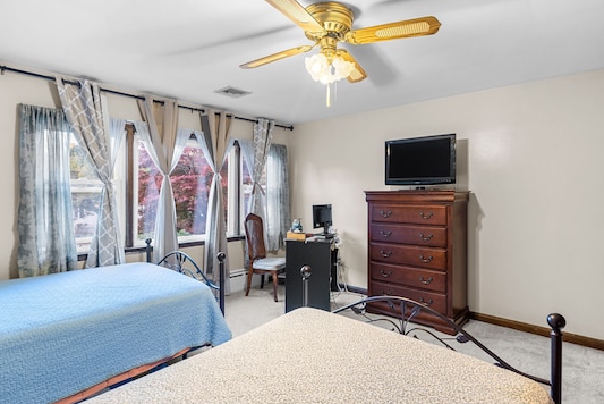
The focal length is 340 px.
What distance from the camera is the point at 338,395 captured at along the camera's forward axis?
116 centimetres

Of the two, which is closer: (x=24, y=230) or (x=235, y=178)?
(x=24, y=230)

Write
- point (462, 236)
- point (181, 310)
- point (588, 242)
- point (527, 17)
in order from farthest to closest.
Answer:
point (462, 236), point (588, 242), point (181, 310), point (527, 17)

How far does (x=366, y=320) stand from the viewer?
3.63 m

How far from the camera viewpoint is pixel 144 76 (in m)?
3.22

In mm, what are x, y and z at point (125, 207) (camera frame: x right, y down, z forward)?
(-1859, 48, 3759)

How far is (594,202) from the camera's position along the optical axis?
9.55 ft

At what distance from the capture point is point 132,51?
2645 millimetres

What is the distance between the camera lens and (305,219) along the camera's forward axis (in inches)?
208

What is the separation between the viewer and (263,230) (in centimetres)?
488

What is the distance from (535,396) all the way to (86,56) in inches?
135

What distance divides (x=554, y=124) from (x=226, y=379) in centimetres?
347

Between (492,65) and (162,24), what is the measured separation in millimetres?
2538

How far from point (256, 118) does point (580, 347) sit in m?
4.38

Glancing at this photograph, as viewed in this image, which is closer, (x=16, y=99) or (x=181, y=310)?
(x=181, y=310)

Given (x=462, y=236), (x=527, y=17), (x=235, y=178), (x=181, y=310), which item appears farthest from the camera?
(x=235, y=178)

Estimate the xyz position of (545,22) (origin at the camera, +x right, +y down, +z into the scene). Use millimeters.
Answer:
(1520, -1120, 2028)

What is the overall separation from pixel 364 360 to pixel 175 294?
5.12 feet

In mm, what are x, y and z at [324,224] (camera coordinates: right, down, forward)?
(318, 296, 4694)

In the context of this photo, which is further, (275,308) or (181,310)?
(275,308)

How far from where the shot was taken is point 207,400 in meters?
1.16

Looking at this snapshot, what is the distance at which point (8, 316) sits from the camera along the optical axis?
203 cm

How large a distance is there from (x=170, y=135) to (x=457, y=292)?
3.48 metres
